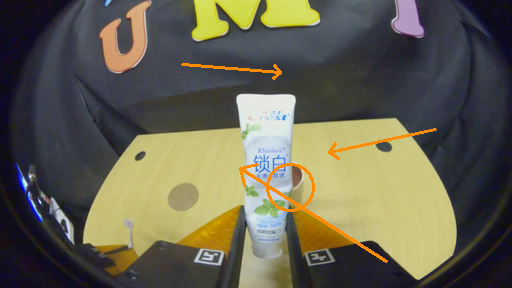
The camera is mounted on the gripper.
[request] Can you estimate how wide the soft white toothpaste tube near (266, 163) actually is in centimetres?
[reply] About 3.2 centimetres
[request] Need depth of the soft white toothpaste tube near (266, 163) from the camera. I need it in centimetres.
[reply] About 11.7 centimetres
